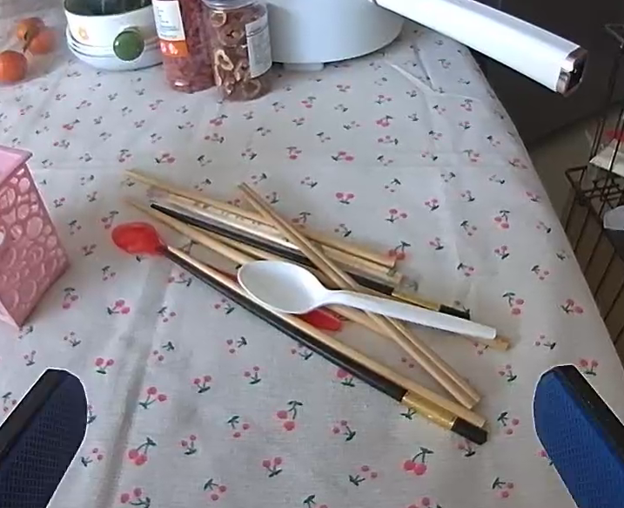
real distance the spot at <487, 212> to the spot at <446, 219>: 3.4 cm
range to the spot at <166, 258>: 37.1 cm
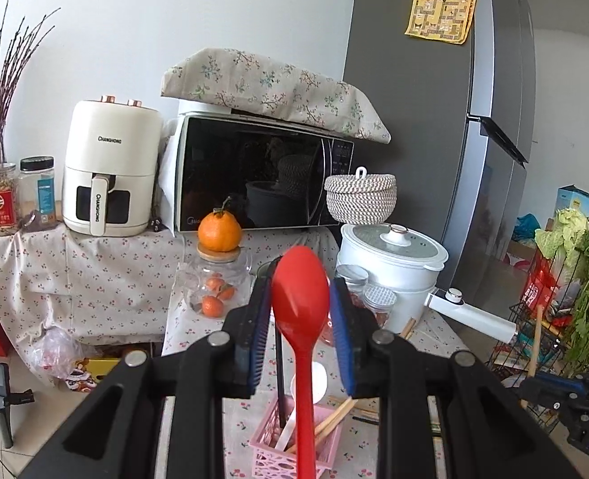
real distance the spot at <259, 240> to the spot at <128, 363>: 65.1 cm
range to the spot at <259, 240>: 71.3 cm
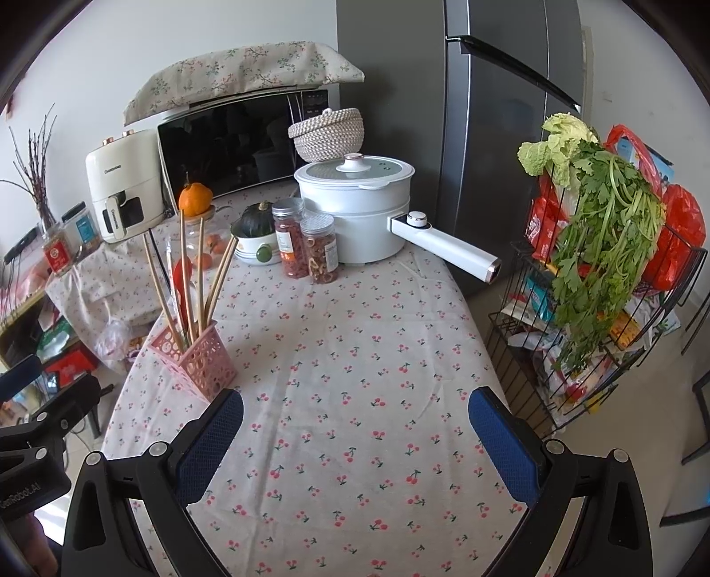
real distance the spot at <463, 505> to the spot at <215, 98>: 85.5 cm
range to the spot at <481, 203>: 63.6 cm
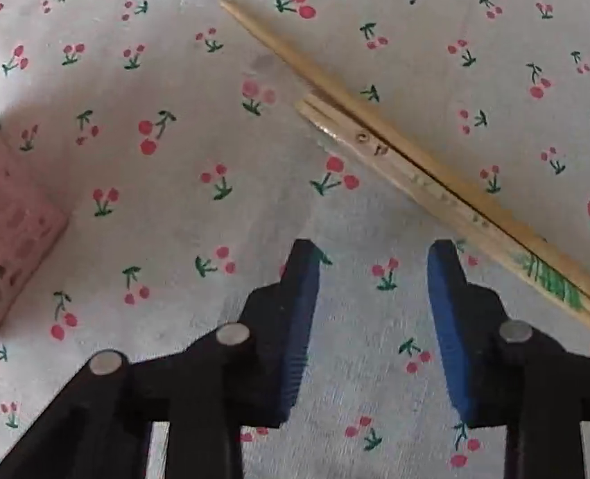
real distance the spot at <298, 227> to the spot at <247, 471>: 9.0 cm
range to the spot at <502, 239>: 14.3 cm
